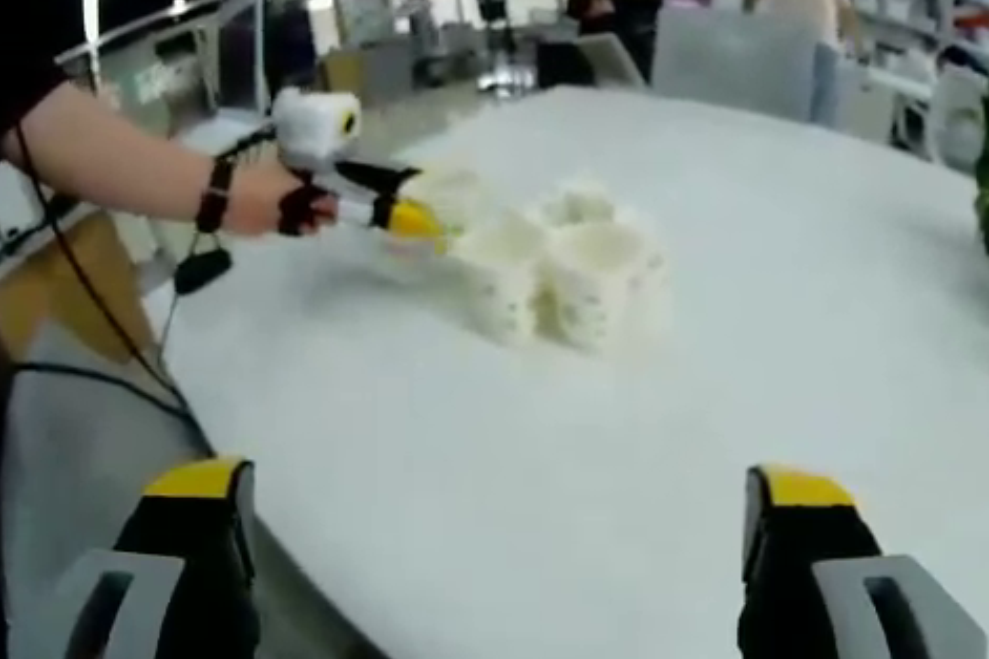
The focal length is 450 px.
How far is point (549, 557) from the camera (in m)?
0.22
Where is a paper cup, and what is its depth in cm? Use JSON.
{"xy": [498, 257], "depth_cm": 34.8}
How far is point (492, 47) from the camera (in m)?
4.80
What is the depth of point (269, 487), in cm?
27.2
